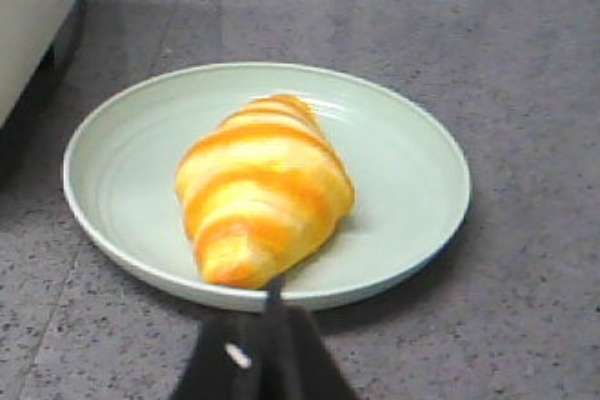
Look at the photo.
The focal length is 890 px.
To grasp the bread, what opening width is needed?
It's about 7.5 cm across.
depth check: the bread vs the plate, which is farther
That's the plate.
